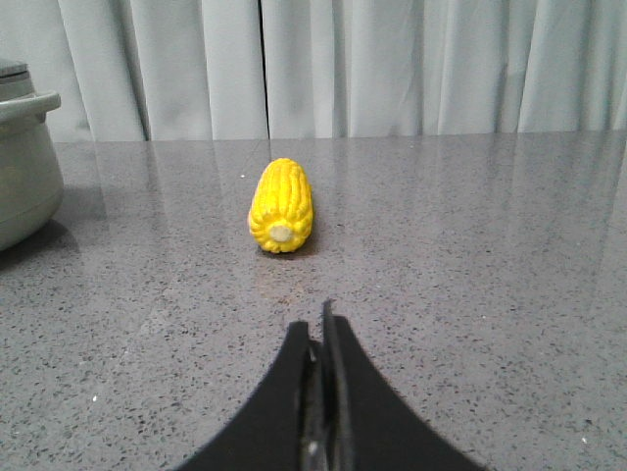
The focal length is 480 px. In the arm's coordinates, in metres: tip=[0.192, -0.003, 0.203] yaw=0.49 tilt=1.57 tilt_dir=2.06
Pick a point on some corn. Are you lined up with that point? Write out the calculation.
Corn: pixel (282, 206)
Where the gripper would land, going straight down: below the image
Gap right in the image ≈ -0.029 m
Gap up in the image ≈ 0.252 m
Image right, in the arm's axes = (cos(yaw), sin(yaw)) = (cos(0.49), sin(0.49)) = (0.882, 0.471)
Image up, in the arm's axes = (-sin(yaw), cos(yaw)) = (-0.471, 0.882)
Move = gap right × image right + gap up × image up = -0.029 × (0.882, 0.471) + 0.252 × (-0.471, 0.882) = (-0.144, 0.209) m
Goal = tip + move = (0.192, -0.003) + (-0.144, 0.209) = (0.048, 0.206) m
Length of the move = √((-0.144)² + 0.209²) = 0.254 m
Lined up (within 0.02 m)? 0.254 ≥ 0.02, so no
